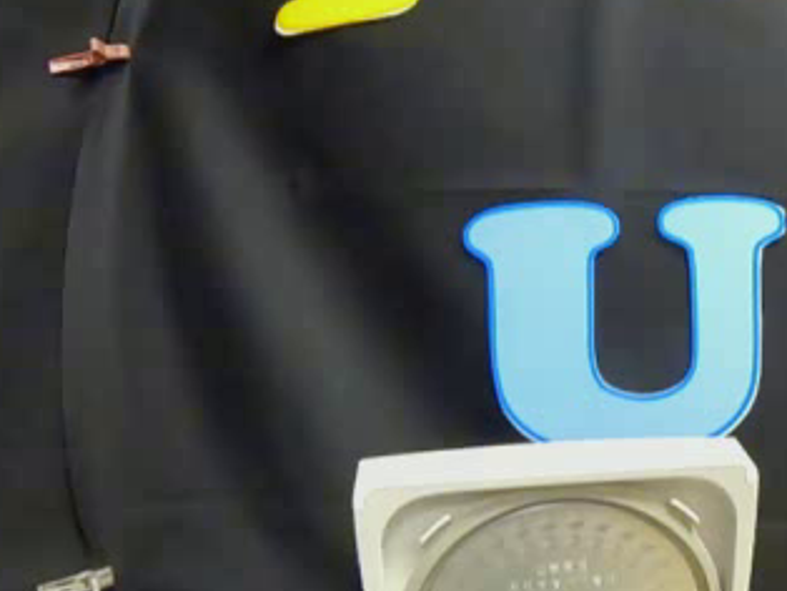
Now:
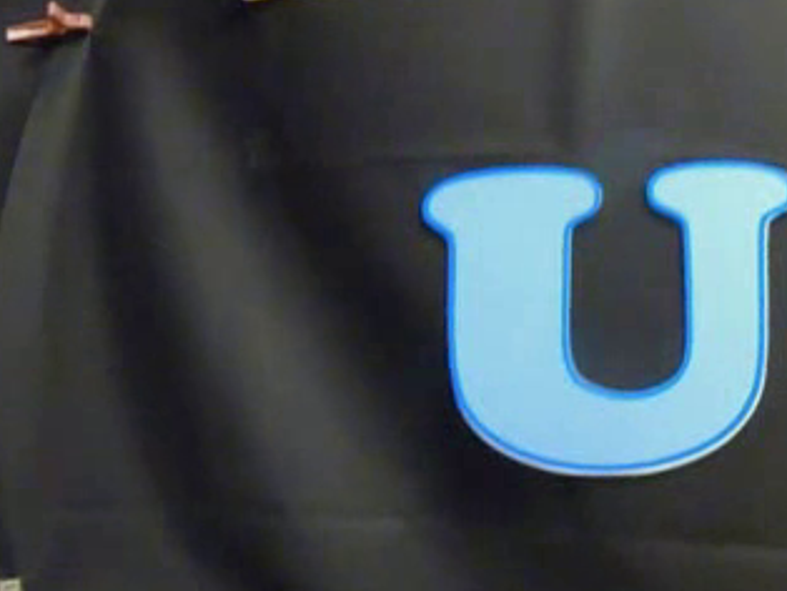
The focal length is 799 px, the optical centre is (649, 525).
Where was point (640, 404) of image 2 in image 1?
[655, 405]
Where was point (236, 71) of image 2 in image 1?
[278, 103]
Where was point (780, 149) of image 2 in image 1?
[772, 181]
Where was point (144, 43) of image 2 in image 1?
[183, 71]
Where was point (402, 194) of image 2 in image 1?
[441, 221]
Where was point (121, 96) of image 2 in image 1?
[167, 122]
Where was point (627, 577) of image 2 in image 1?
hidden
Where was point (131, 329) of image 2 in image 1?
[198, 341]
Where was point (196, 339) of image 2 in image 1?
[262, 350]
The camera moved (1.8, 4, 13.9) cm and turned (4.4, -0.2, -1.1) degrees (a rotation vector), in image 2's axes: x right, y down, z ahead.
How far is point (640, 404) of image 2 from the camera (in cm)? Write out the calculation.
In image 1: (655, 405)
Lens distortion: too large to triangulate
Depth by eye ≈ 66.8 cm
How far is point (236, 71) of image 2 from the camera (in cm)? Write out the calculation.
In image 1: (278, 103)
Lens distortion: too large to triangulate
Depth by eye ≈ 61.1 cm
